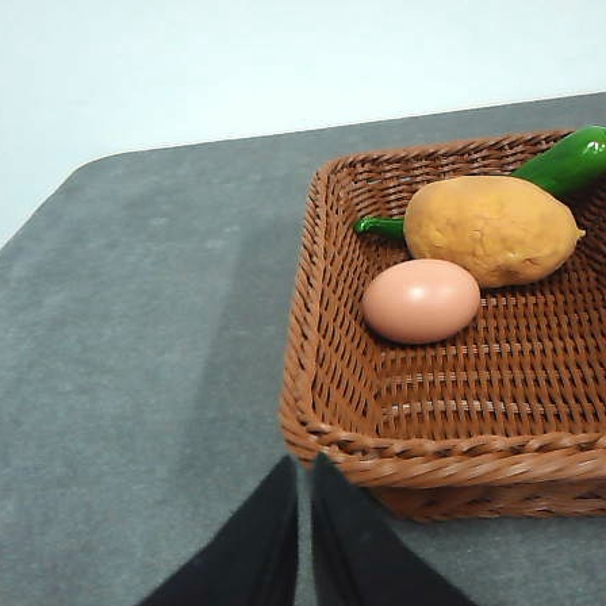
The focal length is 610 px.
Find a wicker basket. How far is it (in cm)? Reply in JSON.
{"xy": [510, 455], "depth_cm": 19.2}
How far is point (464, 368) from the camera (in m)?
0.305
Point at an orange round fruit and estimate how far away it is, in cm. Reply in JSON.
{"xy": [490, 227], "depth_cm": 32.1}
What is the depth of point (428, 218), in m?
0.339
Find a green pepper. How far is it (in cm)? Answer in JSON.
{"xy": [572, 160], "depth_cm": 36.2}
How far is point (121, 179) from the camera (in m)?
0.658
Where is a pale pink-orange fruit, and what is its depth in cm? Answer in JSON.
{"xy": [422, 299], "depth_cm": 30.1}
